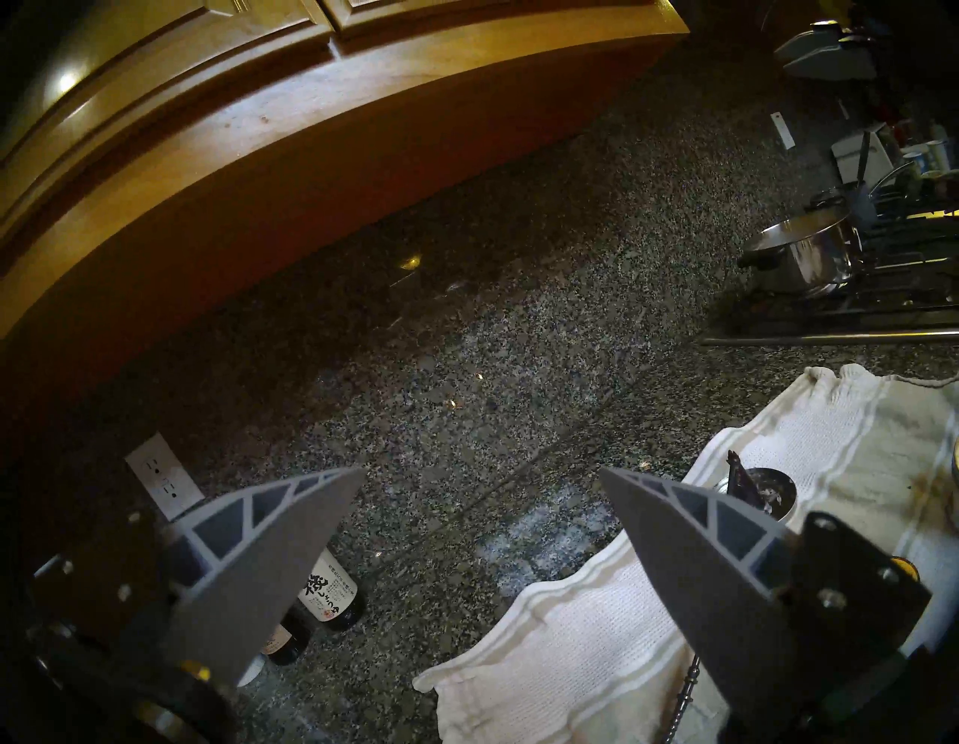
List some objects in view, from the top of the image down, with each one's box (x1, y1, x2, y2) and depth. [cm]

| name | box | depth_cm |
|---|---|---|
| stainless steel pot | [738, 208, 862, 296] | 46.5 |
| white electrical outlet | [125, 433, 204, 520] | 43.5 |
| dark bottle white label | [299, 549, 357, 622] | 43.3 |
| twisted metal utensil handle | [662, 655, 700, 744] | 18.5 |

